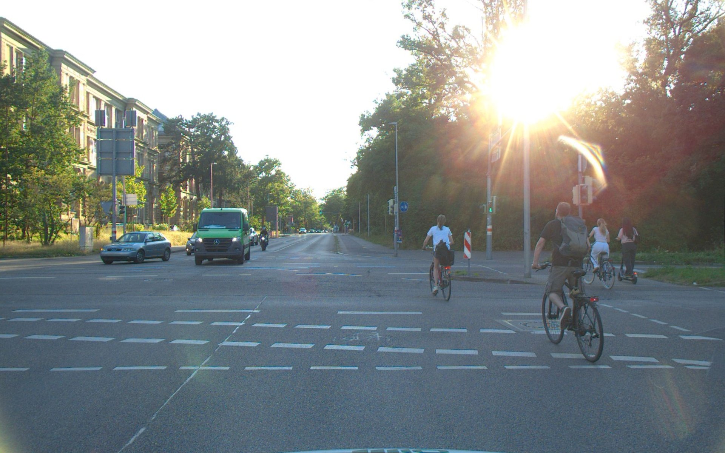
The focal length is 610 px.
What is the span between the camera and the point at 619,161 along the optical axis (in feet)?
144

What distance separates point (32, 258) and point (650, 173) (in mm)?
34932

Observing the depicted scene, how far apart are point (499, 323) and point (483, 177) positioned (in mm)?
27489

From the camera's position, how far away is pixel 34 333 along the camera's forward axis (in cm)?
896

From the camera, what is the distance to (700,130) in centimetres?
3230

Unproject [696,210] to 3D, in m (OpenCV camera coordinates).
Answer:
(20.55, -0.74, 38.25)

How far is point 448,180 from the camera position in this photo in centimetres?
3923

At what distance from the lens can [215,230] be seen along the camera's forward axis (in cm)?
2540

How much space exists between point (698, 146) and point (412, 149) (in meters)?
20.3

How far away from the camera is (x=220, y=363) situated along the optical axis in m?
7.03

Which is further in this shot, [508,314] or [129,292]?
[129,292]

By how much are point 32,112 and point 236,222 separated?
73.3 ft

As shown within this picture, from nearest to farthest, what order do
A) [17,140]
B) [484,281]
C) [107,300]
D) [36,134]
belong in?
[107,300], [484,281], [36,134], [17,140]

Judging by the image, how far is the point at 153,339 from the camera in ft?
27.8

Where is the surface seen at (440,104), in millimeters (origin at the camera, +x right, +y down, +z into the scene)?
(4825, -7552, 40715)

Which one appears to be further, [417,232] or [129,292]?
[417,232]

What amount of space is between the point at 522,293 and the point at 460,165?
23789mm

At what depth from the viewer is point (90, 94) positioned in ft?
207

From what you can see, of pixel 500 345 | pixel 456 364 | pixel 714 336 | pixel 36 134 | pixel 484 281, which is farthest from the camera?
pixel 36 134

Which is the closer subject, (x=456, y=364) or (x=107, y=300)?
(x=456, y=364)

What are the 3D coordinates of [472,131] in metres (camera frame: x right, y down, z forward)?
(6.54, -5.48, 38.27)

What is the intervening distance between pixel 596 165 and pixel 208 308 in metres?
30.0

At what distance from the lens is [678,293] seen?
14535 millimetres
